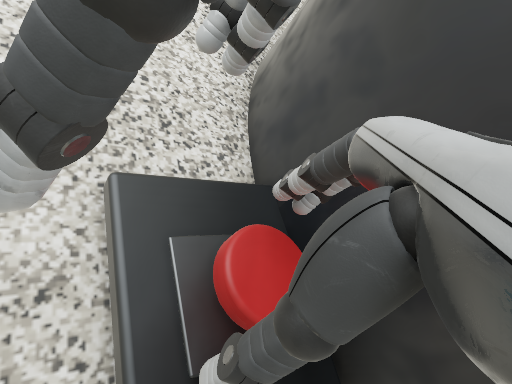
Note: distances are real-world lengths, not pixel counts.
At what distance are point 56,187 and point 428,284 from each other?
0.782 ft

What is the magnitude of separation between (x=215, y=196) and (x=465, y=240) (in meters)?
0.223

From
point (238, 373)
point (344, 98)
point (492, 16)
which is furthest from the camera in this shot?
point (344, 98)

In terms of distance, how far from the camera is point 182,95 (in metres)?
0.349

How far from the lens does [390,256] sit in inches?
3.06

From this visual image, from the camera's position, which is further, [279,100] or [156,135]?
[279,100]

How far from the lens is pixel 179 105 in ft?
1.110

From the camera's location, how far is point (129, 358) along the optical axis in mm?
178

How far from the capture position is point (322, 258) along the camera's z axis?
87 millimetres

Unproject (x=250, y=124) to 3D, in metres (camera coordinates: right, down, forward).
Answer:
(-0.007, -0.081, 0.382)

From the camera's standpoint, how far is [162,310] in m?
0.200

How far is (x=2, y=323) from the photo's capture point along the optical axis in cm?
17.4

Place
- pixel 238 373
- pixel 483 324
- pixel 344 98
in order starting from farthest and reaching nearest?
pixel 344 98 > pixel 238 373 > pixel 483 324

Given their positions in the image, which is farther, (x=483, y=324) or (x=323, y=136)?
(x=323, y=136)

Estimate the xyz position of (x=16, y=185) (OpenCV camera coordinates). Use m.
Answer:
(-0.051, -0.001, 0.069)

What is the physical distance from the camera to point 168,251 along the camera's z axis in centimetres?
22.2

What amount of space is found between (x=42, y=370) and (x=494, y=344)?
20.9 cm

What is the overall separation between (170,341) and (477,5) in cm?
26.5

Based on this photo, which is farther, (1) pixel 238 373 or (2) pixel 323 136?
(2) pixel 323 136

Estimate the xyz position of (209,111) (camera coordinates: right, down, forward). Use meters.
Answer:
(-0.052, -0.091, 0.361)

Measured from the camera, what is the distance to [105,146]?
26.4 cm

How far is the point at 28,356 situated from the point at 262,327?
0.149 meters
